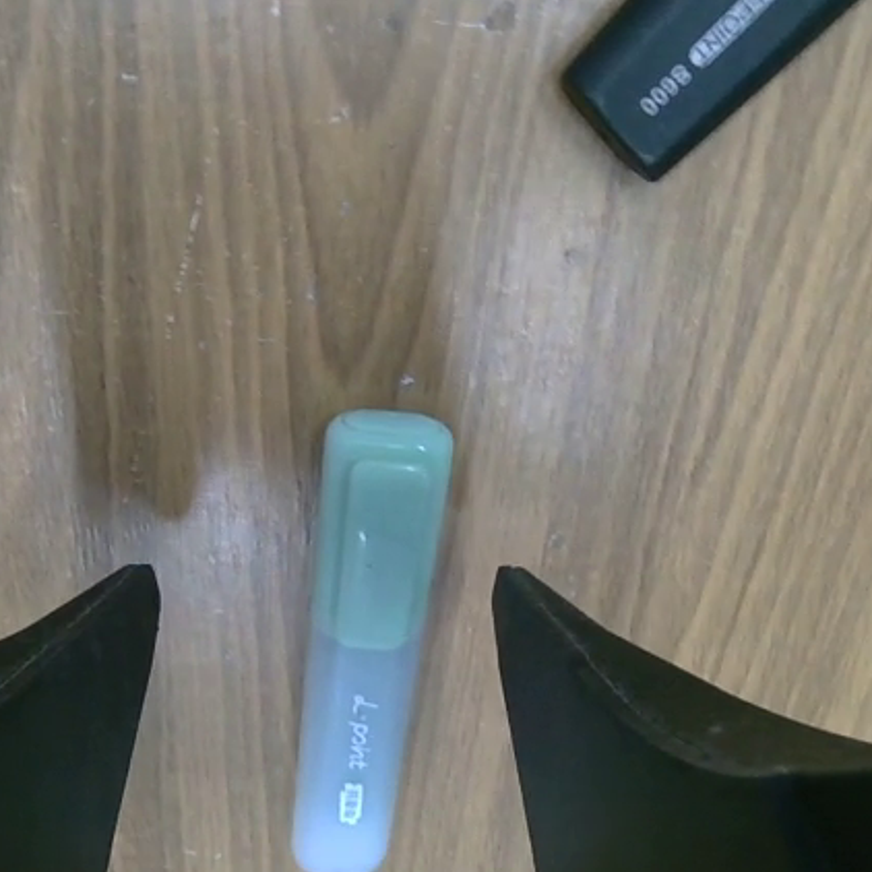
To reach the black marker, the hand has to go right.
